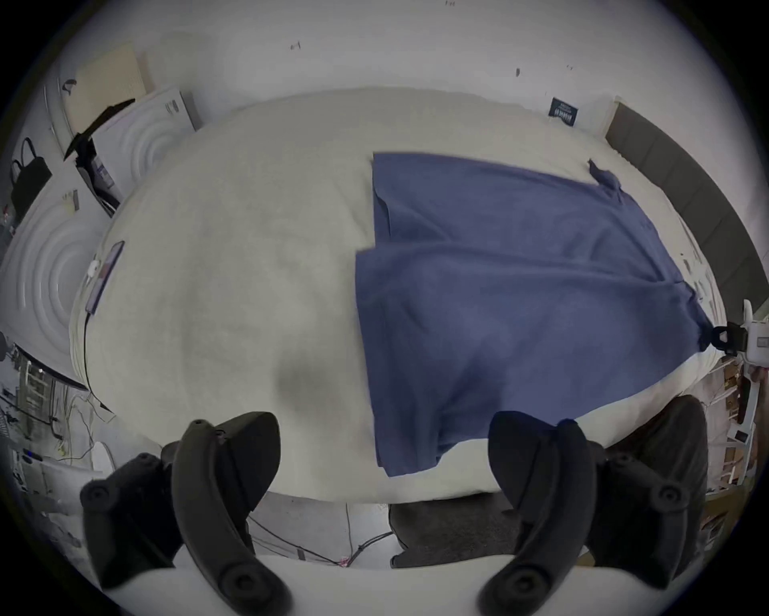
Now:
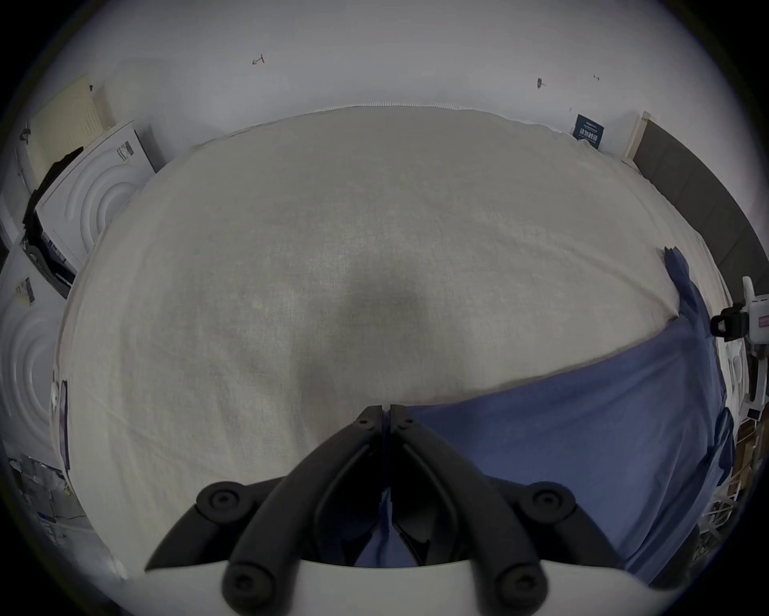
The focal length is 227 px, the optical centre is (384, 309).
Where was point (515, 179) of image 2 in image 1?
[487, 131]
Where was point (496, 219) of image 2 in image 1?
[474, 141]
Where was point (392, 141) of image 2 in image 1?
[422, 120]
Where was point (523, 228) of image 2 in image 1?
[489, 144]
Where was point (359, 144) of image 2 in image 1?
[407, 121]
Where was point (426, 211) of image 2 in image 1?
[443, 139]
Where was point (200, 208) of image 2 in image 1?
[342, 139]
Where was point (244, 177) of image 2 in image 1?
[359, 131]
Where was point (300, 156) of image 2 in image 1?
[382, 125]
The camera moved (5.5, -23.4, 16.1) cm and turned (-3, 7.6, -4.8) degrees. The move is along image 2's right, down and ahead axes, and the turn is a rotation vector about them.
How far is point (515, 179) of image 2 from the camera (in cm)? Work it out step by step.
In image 1: (487, 131)
Lens distortion: too large to triangulate
Depth by eye ≈ 20.3 cm
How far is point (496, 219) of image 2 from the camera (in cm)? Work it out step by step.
In image 1: (474, 141)
Lens distortion: too large to triangulate
Depth by eye ≈ 16.3 cm
